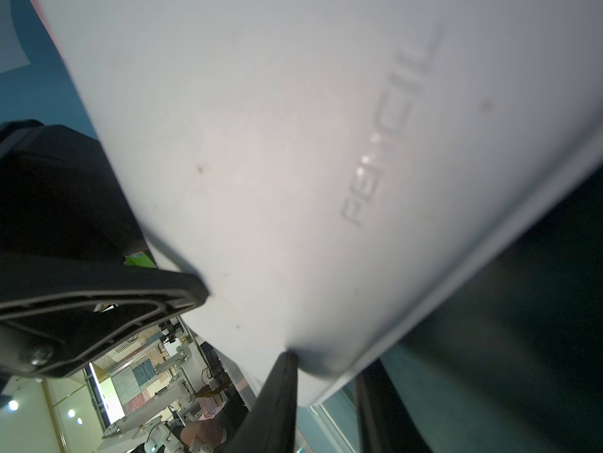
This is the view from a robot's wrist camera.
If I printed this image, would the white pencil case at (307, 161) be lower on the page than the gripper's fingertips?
no

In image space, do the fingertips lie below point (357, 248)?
yes

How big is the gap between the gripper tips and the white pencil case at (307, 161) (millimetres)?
77

